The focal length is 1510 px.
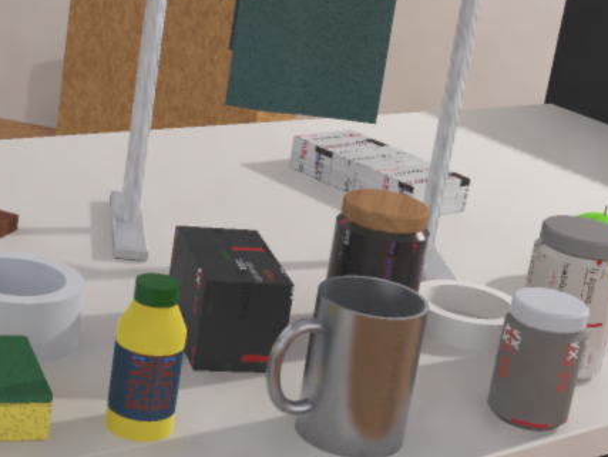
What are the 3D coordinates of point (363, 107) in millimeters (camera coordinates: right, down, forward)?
(54, -110, 1378)

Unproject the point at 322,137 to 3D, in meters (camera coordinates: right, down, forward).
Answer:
(0.021, -0.101, 1.685)

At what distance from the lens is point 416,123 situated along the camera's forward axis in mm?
1972

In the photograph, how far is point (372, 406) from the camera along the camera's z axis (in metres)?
1.028

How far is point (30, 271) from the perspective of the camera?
3.820ft

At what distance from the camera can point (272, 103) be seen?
1.364 meters

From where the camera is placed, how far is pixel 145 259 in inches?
52.46

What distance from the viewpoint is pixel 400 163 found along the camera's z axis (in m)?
1.635

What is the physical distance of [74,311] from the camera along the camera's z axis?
1116 mm

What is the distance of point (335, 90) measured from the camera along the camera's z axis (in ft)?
4.497

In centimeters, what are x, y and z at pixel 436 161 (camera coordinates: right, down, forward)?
(12.4, -6.3, 141.9)

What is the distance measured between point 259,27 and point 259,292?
0.316 meters

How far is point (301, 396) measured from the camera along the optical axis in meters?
1.059

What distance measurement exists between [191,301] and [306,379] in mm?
142
